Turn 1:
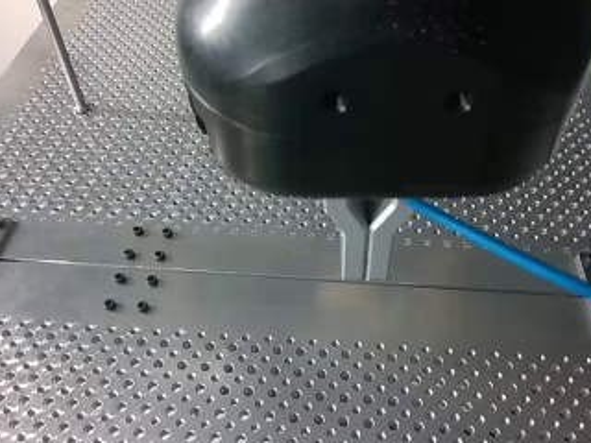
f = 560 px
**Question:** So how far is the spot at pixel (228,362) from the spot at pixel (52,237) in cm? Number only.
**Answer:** 23.7

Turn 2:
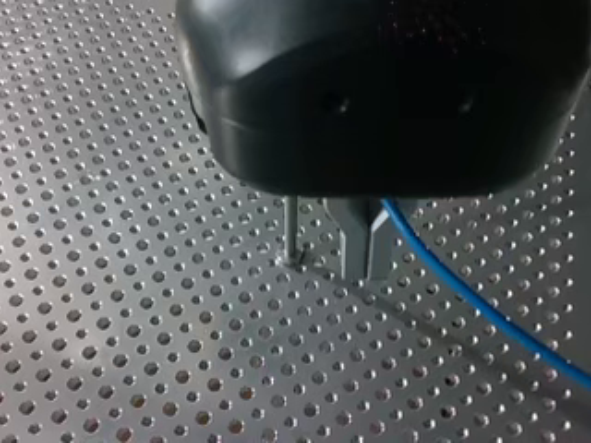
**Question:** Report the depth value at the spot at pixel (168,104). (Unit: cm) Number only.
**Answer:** 46.6

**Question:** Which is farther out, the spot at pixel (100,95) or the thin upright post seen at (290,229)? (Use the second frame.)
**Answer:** spot at pixel (100,95)

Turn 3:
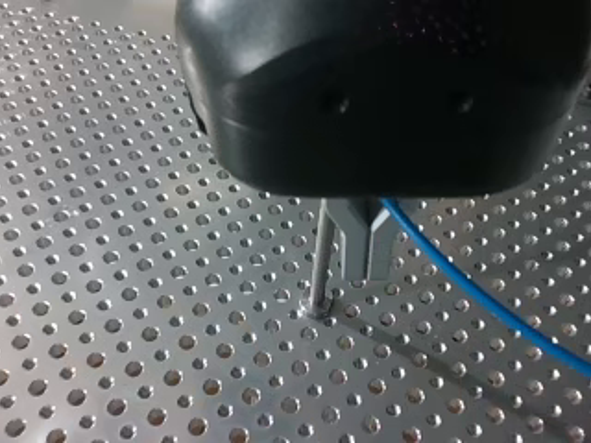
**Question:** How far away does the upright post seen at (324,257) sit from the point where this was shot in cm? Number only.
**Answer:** 27.4

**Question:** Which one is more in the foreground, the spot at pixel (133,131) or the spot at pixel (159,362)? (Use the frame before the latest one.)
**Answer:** spot at pixel (159,362)

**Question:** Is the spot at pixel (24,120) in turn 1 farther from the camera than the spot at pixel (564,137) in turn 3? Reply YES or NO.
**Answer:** YES

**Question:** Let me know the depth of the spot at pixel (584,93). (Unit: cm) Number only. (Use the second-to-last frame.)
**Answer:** 47.9

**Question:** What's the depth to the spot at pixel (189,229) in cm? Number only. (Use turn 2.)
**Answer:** 40.0

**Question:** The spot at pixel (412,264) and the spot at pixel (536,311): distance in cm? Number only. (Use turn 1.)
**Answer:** 12.2

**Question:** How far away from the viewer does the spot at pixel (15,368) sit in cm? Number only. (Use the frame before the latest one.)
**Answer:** 34.9

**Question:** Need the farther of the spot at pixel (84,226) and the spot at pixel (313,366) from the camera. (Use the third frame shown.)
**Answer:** spot at pixel (84,226)

